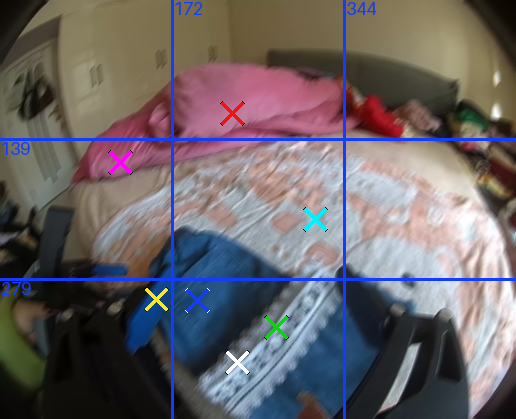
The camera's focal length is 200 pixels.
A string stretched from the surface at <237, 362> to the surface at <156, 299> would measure 5.5 inches.
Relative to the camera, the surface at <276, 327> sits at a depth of 7.3 inches.
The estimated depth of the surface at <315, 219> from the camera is 13.8 inches.
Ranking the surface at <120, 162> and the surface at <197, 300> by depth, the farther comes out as the surface at <120, 162>.
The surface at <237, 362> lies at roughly 6.3 inches from the camera.
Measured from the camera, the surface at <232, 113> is 19.5 inches away.
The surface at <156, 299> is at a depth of 3.3 inches.
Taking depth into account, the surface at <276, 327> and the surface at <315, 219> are 8.5 inches apart.
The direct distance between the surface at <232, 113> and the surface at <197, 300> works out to 18.5 inches.
